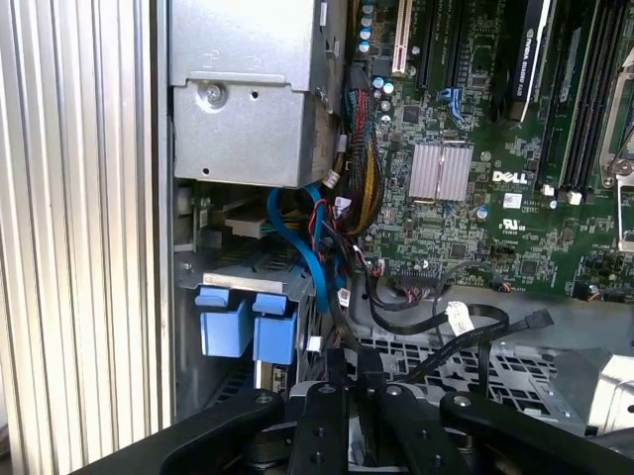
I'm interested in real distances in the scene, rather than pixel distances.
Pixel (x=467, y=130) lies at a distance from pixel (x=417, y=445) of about 27 cm.
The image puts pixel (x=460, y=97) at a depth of 29 cm.
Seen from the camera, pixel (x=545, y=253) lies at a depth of 31 cm.
